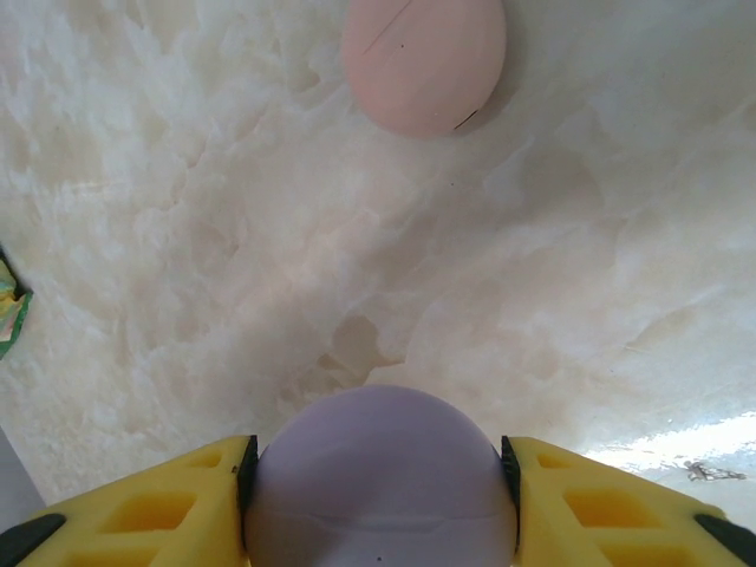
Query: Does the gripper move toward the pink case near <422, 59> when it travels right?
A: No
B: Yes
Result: B
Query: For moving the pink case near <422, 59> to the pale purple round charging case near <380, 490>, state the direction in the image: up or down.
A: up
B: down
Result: B
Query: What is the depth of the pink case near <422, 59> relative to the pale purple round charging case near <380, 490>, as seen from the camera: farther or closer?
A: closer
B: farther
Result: B
